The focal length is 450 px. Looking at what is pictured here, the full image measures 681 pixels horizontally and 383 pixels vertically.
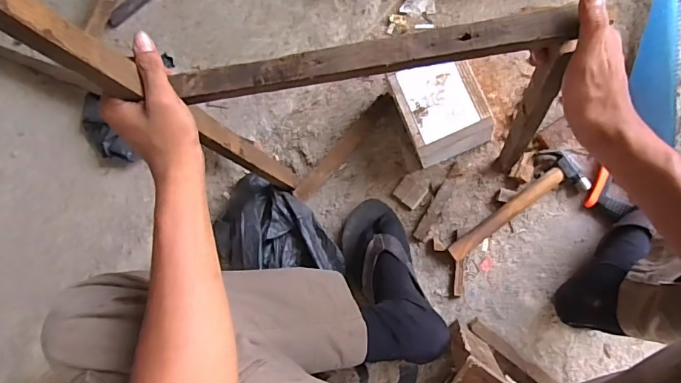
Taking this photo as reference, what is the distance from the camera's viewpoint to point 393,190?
0.77 m

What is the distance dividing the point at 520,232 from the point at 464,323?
175 millimetres

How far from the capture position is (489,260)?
0.73m

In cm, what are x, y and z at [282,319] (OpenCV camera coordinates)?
(-6.8, 15.5, 55.1)

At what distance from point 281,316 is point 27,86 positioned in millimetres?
731

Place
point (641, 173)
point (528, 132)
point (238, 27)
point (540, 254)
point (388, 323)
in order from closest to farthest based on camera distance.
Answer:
point (641, 173)
point (528, 132)
point (388, 323)
point (540, 254)
point (238, 27)

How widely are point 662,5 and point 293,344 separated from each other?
0.76 m

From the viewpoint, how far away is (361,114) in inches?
30.74

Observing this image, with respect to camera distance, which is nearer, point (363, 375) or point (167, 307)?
point (167, 307)

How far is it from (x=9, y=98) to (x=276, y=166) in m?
0.60

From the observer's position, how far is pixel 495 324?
2.345 ft

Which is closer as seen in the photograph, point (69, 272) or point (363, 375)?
point (363, 375)

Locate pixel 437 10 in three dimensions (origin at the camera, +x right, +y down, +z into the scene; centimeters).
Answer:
(17.2, -31.7, 78.0)

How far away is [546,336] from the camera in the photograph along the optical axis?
69.5cm

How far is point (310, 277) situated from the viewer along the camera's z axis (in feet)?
2.04

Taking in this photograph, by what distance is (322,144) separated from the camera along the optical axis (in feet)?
2.65

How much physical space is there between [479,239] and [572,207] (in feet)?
0.52

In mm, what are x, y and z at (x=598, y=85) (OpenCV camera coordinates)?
(200, -82, 337)

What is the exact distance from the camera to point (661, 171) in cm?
31.8

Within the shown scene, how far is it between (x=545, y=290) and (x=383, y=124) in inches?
15.05

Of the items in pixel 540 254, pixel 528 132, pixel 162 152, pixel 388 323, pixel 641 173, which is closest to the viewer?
pixel 641 173

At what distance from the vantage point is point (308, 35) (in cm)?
79.9

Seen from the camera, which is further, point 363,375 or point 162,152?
point 363,375
